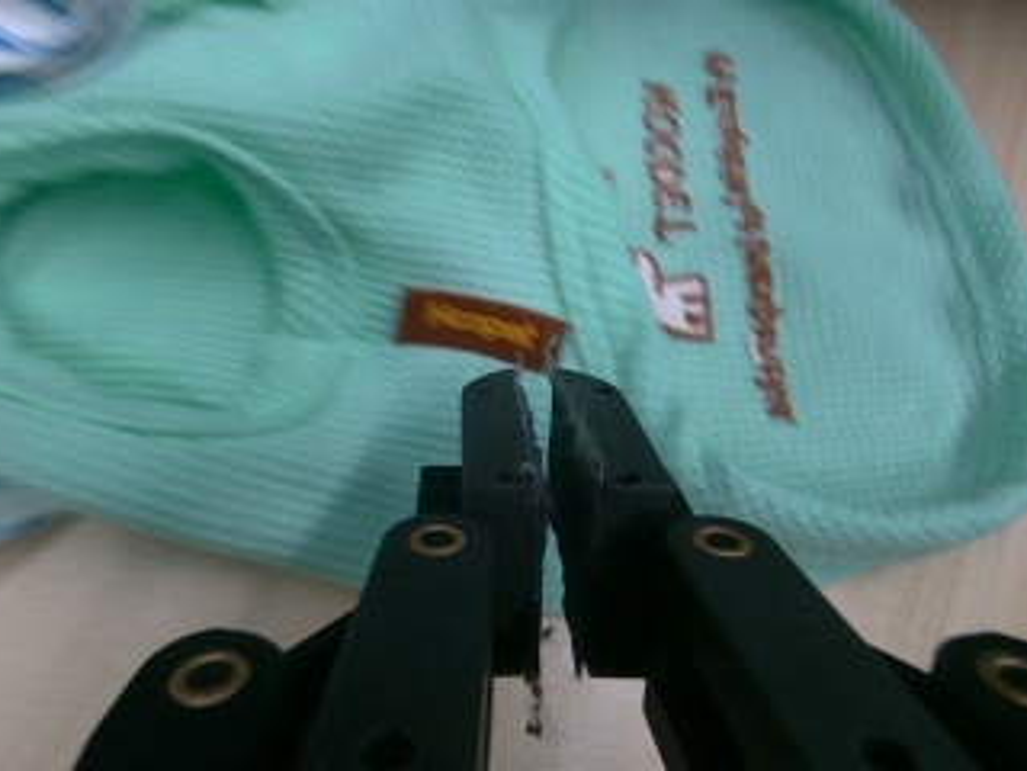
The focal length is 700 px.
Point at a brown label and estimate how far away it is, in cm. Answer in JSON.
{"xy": [463, 322], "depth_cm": 12.1}
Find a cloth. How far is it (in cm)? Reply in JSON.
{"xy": [113, 261], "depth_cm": 11.8}
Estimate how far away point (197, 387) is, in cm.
10.8
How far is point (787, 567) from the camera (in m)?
0.066
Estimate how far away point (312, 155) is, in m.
0.119
